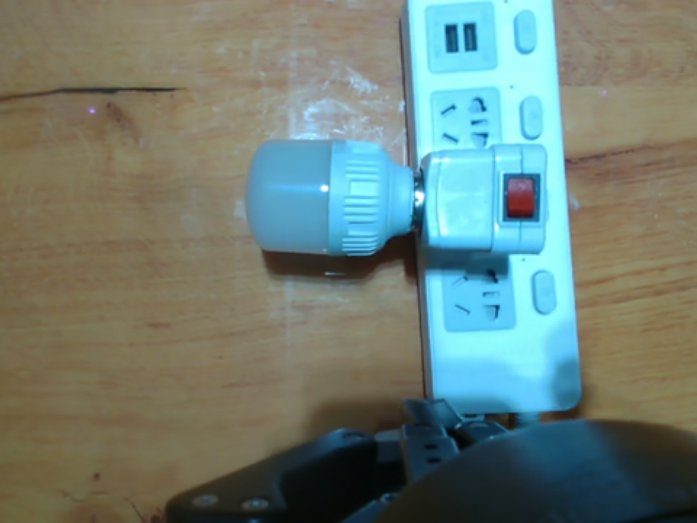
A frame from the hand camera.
I need to know if the spot at pixel 478,109 is closer than 70 cm to the camera. Write 1 for yes and 0 for no.
Answer: 1
Guess how far the spot at pixel 35,246 is from the lens. Tell me briefly.
Answer: That's 34.5 cm.
Estimate the camera's range to the spot at pixel 95,493. Tell me briefly.
Answer: The camera is 34.2 cm from the spot at pixel 95,493.
Where along the depth axis is the spot at pixel 74,413, counting from the camera? Tell me briefly.
Answer: About 34.3 cm from the camera.
What depth does the camera see the spot at pixel 517,102 at? Tell me briefly.
Answer: The depth is 32.1 cm.
